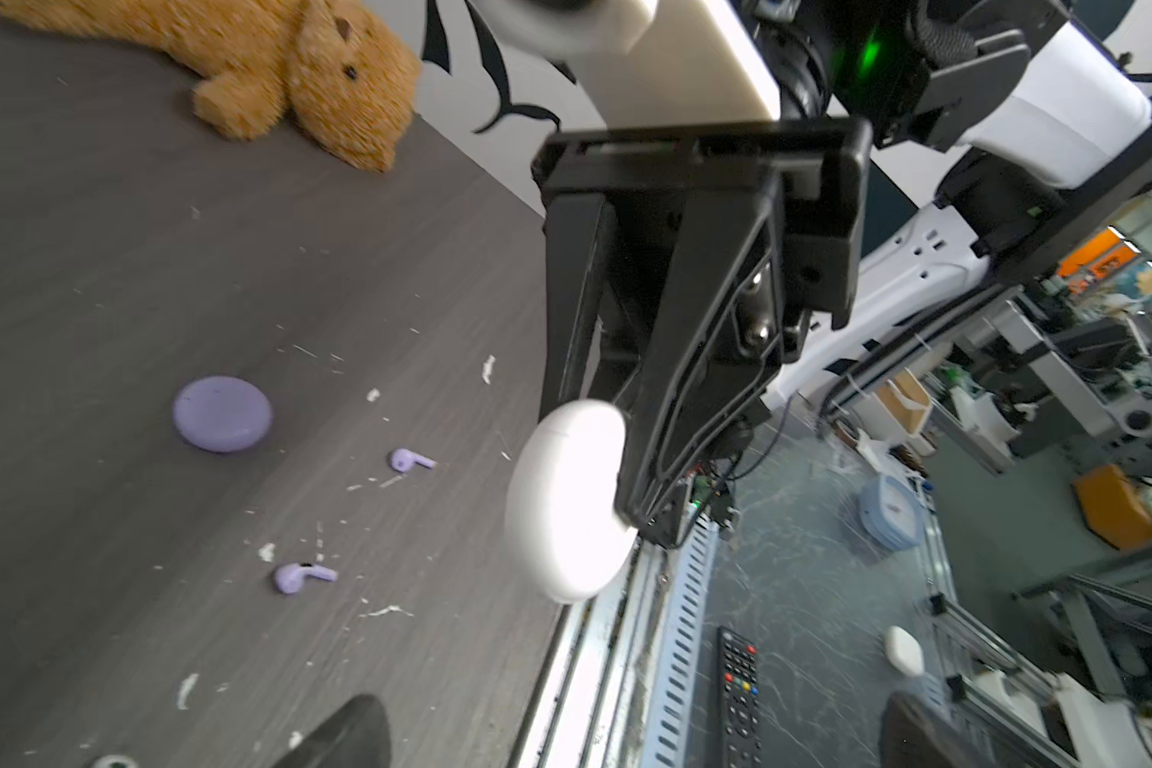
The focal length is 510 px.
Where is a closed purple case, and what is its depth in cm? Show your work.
Location: (222, 412)
Edge pixels: (222, 376), (222, 453)
Apparent span = 453 - 376 = 77 px
Actual span ≈ 4.8 cm
Distance = focal length * actual span / apparent span = 510 * 4.8 / 77 = 31.8 cm
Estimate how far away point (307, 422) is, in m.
0.365
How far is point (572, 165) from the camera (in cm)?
15.1
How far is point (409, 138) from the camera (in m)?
0.597
